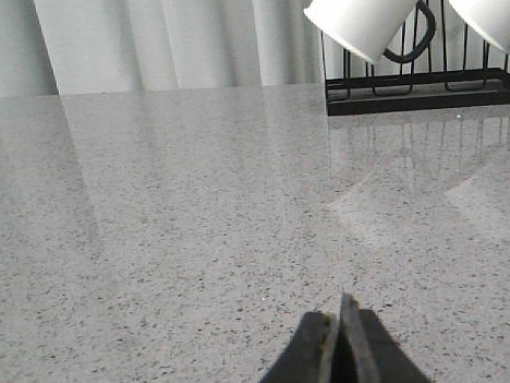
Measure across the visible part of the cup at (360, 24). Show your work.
Actual size ≈ 12.6 cm
Edges: (315, 24), (435, 24)
Size in pixels = 435 − 315 = 120 px
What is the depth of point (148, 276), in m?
0.296
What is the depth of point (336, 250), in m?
0.309
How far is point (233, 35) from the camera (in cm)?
74.2
